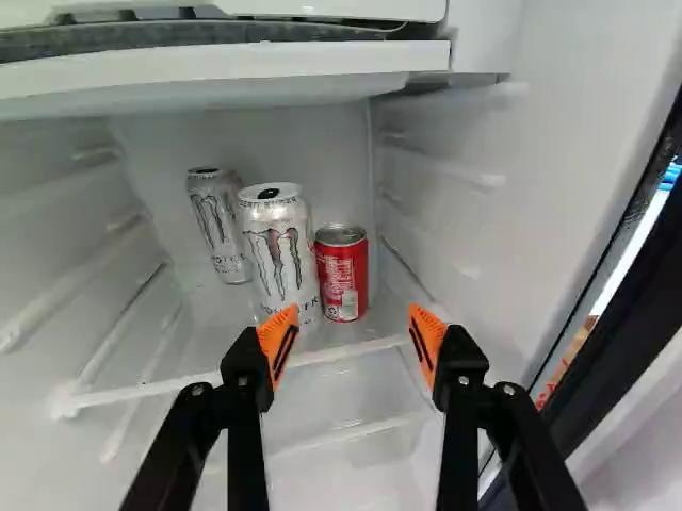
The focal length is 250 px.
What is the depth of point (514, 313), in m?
0.199
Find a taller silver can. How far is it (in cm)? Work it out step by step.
Position in the image: (280, 253)
Edge pixels: (248, 257), (311, 250)
Span in the image = √((311 - 248)² + (257 - 250)²) = 63 px
True span ≈ 5.7 cm
Depth = focal length × true span / span in the image = 250 × 5.7 / 63 = 22.6 cm
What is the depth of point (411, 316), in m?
0.180
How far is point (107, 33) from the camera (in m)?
0.120
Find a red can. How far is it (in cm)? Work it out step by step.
Position in the image: (343, 276)
Edge pixels: (341, 226), (341, 322)
Span in the image = 322 - 226 = 96 px
True span ≈ 10.9 cm
Depth = focal length × true span / span in the image = 250 × 10.9 / 96 = 28.4 cm
